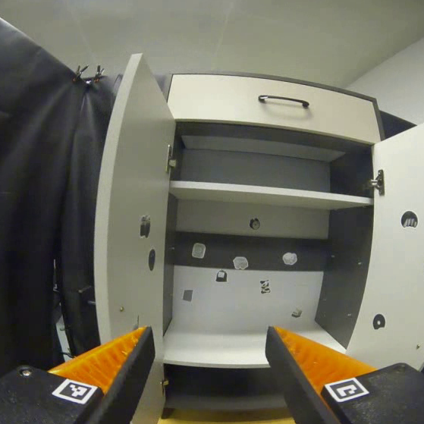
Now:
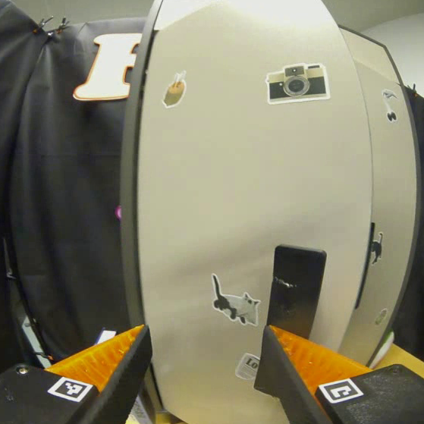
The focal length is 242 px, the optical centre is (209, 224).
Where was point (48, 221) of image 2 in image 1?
[91, 250]
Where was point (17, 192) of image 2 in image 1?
[67, 225]
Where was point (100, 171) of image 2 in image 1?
hidden
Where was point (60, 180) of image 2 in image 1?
hidden
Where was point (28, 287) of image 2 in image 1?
[69, 299]
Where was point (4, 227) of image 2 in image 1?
[55, 251]
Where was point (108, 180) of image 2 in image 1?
hidden
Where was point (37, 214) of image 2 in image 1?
[83, 244]
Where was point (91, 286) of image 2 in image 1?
hidden
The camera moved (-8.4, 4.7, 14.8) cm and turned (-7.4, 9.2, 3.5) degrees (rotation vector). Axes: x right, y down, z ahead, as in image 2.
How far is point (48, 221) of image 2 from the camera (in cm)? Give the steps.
In image 1: (91, 250)
Lens distortion: too large to triangulate
Estimated depth ≈ 56.1 cm
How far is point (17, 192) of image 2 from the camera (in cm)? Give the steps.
In image 1: (67, 225)
Lens distortion: too large to triangulate
Estimated depth ≈ 49.9 cm
